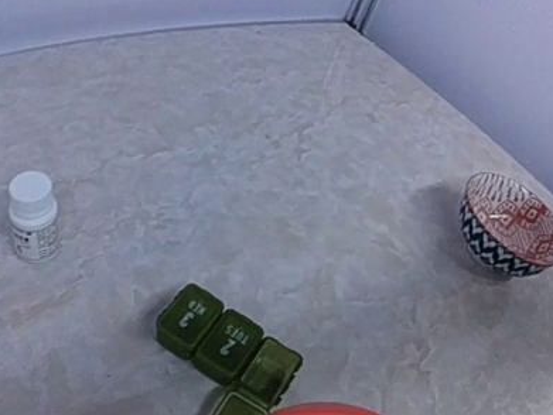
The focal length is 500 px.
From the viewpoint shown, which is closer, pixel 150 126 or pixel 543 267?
pixel 543 267

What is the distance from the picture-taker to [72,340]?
0.288 m

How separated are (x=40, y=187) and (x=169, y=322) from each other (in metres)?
0.118

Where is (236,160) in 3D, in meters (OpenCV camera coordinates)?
(-0.036, -0.043, 0.458)

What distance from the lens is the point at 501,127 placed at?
71.9 centimetres

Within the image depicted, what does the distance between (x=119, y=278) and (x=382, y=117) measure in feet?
1.277

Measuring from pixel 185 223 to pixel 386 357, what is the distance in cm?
18.3

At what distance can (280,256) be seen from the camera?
0.388 meters

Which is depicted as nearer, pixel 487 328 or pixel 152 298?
pixel 152 298

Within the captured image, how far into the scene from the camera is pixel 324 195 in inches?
17.98

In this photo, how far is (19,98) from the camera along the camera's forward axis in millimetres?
437

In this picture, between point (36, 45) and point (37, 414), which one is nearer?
point (37, 414)

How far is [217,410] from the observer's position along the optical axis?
266mm

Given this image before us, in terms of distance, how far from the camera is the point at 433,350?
360 millimetres

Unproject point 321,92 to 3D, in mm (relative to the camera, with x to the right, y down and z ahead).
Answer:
(54, -140, 596)

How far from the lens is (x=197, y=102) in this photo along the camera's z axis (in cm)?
50.8

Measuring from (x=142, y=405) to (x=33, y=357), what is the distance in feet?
0.243
